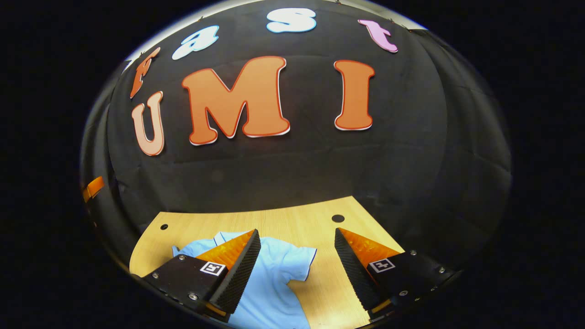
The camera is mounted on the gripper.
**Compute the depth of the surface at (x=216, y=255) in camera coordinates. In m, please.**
0.083

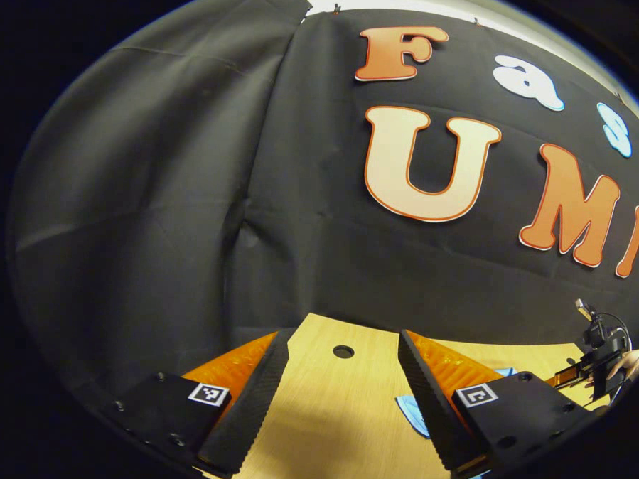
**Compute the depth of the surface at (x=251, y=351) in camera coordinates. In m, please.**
0.118

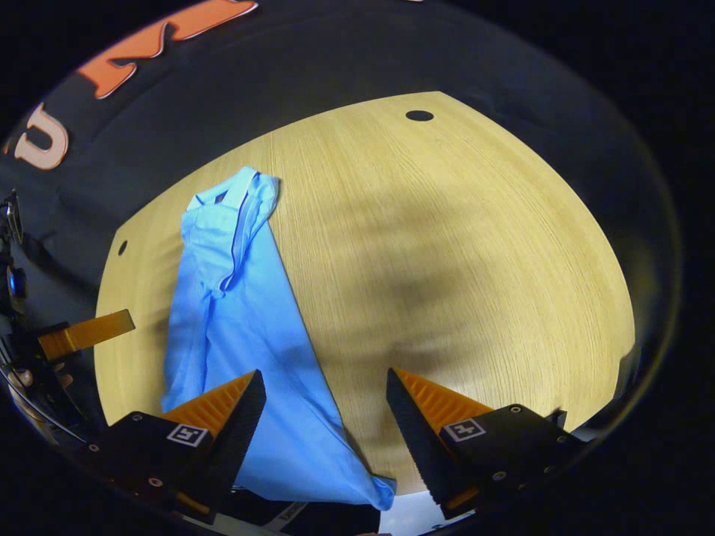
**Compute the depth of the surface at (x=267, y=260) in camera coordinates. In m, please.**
0.273

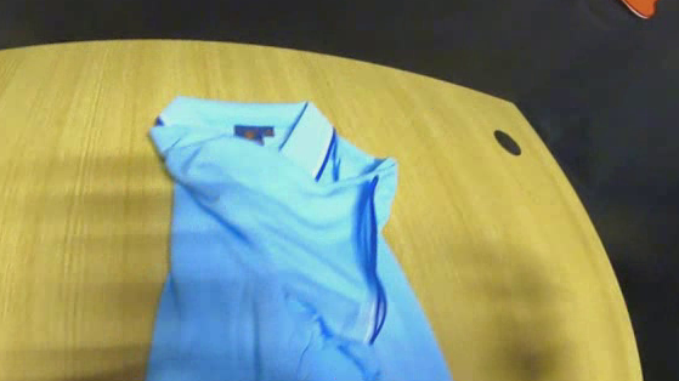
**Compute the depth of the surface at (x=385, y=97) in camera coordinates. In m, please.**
0.544

